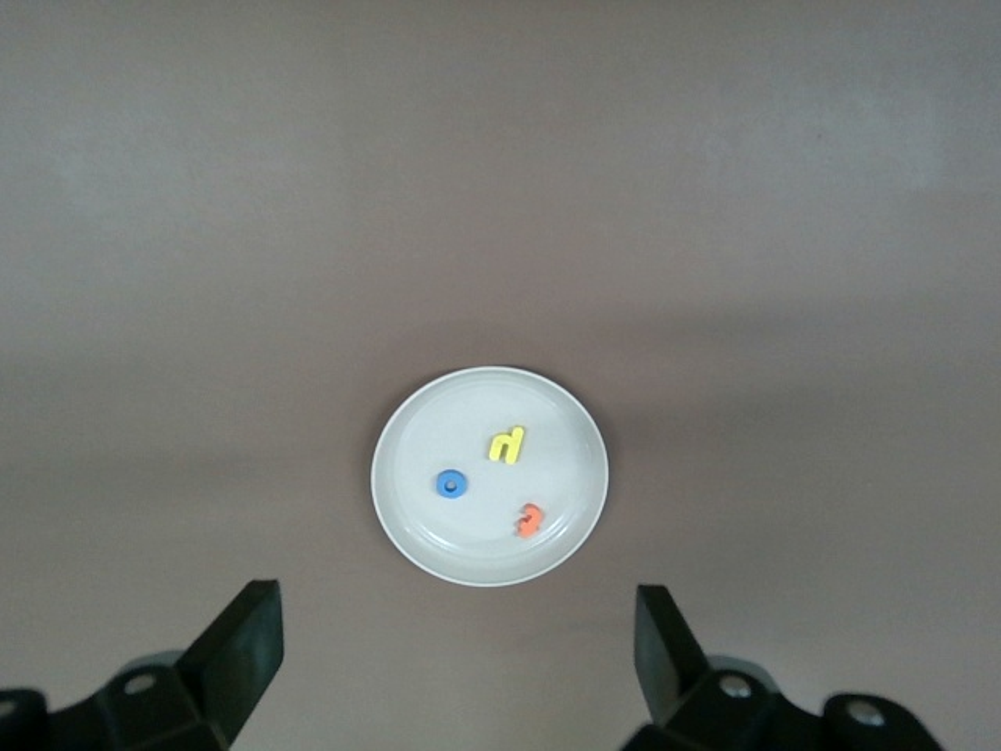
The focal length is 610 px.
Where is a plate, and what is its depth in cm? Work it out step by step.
Pixel: (491, 460)
Opposite edges: (371, 476), (607, 476)
Apparent size = 607 − 371 = 236 px
True size ≈ 19.8 cm
Distance from the camera = focal length × true size / apparent size = 610 × 19.8 / 236 = 51.2 cm
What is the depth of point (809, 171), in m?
0.48
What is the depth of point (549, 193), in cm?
47.5
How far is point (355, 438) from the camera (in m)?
0.51
